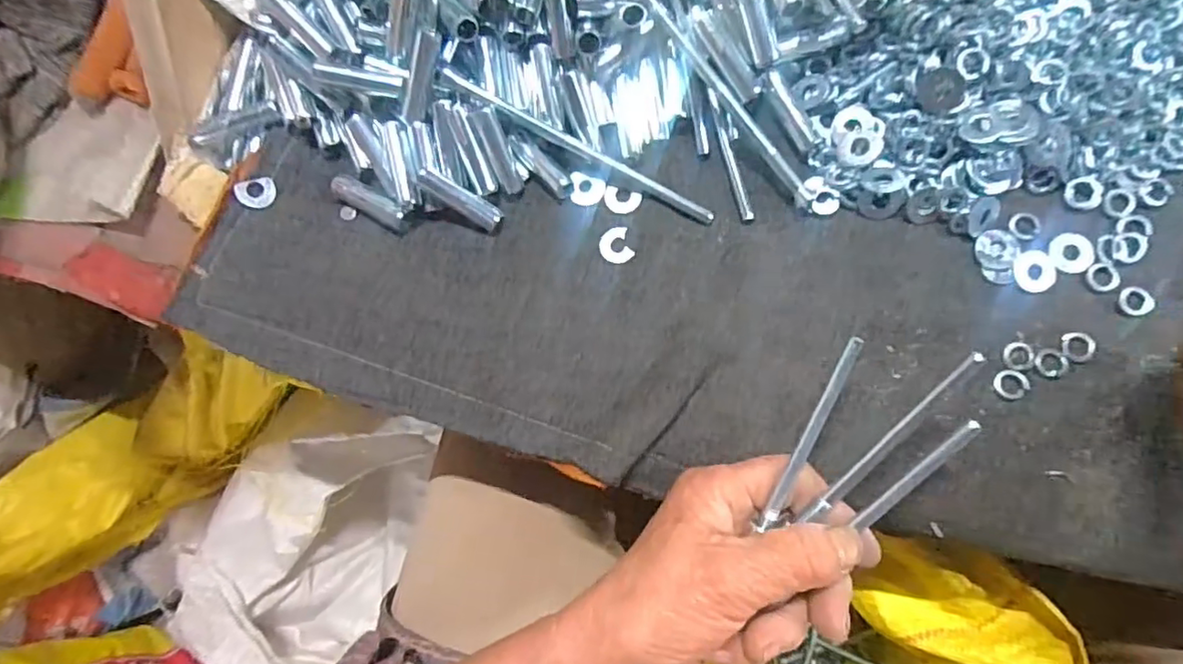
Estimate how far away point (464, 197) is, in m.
0.293
